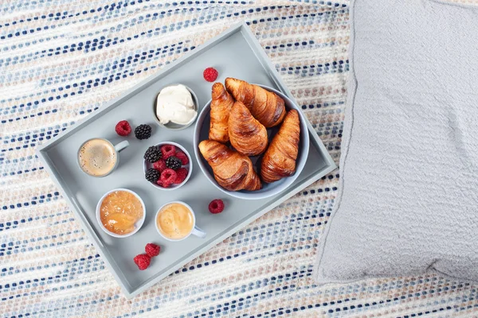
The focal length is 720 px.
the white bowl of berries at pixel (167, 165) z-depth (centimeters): 113.3
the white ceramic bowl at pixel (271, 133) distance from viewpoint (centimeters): 114.8
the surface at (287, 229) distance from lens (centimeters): 122.1
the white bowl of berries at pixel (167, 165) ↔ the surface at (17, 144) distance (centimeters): 28.7
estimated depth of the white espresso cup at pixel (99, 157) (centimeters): 116.2
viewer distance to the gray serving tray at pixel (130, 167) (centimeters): 118.0
